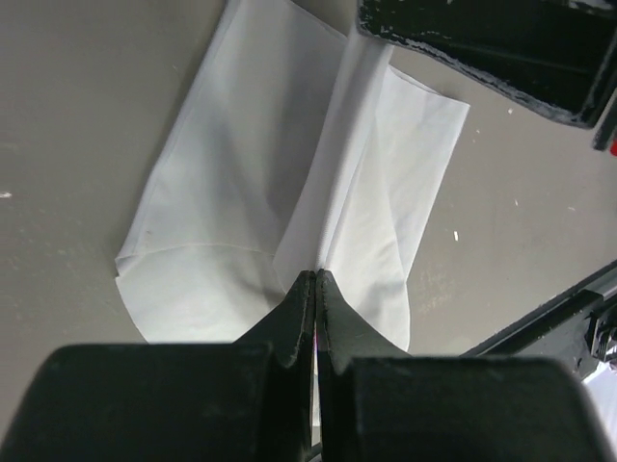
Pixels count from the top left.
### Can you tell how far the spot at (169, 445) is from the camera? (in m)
0.029 metres

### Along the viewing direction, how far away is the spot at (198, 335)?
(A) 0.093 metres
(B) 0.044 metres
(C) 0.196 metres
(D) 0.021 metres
(C)

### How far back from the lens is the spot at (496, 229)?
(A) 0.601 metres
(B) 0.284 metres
(B)

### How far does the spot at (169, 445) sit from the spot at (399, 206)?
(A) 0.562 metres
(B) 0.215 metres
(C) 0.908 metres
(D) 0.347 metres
(B)

